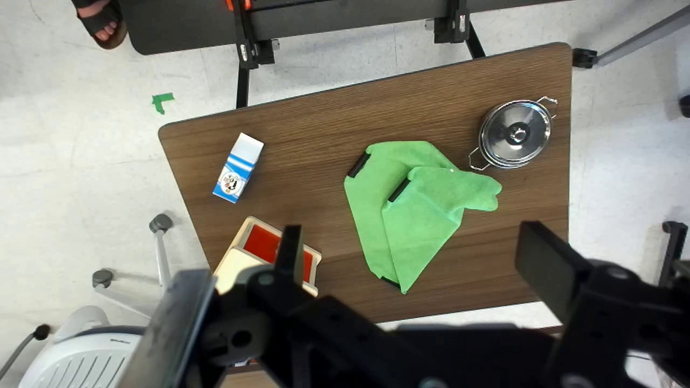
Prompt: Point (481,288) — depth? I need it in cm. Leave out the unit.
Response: 71.5

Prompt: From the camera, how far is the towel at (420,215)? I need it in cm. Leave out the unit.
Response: 65.8

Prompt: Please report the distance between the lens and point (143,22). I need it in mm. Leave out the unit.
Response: 528

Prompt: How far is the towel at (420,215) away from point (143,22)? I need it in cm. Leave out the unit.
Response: 49.3

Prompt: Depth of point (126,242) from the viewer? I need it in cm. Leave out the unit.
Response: 155.4

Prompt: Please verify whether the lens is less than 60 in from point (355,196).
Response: yes

